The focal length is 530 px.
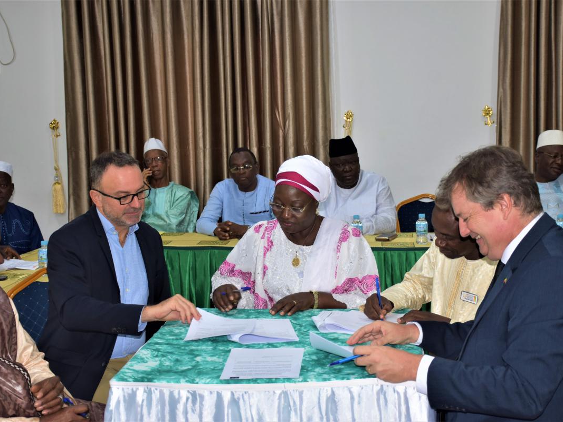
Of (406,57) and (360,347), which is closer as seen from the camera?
(360,347)

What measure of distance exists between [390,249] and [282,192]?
1.78 meters

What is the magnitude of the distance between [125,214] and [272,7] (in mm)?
4457

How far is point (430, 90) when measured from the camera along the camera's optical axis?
6433mm

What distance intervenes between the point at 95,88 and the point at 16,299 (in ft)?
13.3

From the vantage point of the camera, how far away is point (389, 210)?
212 inches

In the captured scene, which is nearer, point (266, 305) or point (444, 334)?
point (444, 334)

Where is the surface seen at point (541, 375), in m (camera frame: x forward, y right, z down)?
(1.39, 0.68, 0.43)

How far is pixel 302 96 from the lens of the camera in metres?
6.41

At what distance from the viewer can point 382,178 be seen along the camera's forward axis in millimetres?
5640

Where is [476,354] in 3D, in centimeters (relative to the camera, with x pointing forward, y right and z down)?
(159, 58, 43)

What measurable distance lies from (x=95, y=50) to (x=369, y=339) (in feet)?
19.2

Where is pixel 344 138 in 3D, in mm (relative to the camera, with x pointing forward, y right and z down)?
(5343, 631, -723)

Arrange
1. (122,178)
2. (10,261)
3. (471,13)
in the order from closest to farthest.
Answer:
(122,178), (10,261), (471,13)

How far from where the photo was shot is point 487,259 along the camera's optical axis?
259 cm

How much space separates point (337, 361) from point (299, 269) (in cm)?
120

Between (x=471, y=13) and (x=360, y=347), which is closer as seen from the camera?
(x=360, y=347)

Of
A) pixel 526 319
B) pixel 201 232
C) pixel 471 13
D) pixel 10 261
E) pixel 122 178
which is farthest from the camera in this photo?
pixel 471 13

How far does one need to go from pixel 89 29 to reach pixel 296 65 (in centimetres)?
256

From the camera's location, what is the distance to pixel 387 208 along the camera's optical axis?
5.41m

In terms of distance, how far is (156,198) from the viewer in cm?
588

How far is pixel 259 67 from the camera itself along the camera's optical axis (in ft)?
21.2

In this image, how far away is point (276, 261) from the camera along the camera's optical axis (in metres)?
2.94
